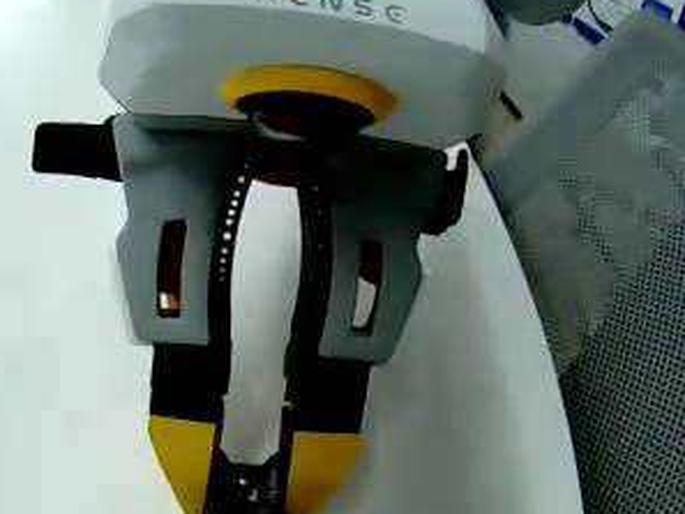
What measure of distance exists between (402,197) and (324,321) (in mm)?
41

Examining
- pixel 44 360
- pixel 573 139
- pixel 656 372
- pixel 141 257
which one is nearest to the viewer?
pixel 141 257

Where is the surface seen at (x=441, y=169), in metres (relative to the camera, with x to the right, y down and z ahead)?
(0.028, -0.025, 0.135)

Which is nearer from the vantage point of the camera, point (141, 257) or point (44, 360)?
point (141, 257)

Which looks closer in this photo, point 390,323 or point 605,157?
point 390,323

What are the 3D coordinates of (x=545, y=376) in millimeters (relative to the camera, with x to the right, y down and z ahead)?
(107, 55, 236)

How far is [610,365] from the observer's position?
9.84 inches

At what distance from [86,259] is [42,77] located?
0.928 feet

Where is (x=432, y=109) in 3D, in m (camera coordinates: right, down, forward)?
(0.016, -0.026, 0.081)

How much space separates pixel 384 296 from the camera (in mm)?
137

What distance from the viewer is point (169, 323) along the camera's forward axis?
0.422 ft

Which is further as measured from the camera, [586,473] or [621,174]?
[621,174]

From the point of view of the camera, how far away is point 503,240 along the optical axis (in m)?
0.309

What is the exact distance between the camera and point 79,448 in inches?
6.21

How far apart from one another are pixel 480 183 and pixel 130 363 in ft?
0.891

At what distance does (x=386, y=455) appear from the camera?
185 millimetres

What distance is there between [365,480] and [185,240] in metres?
0.114

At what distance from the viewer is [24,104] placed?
34.6 cm

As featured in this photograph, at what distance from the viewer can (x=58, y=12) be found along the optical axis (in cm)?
56.2

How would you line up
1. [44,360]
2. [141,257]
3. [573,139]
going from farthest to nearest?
[573,139], [44,360], [141,257]

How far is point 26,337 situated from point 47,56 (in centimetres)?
39.0

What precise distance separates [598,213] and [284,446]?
0.851 feet

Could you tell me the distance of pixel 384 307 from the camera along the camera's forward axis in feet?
0.451
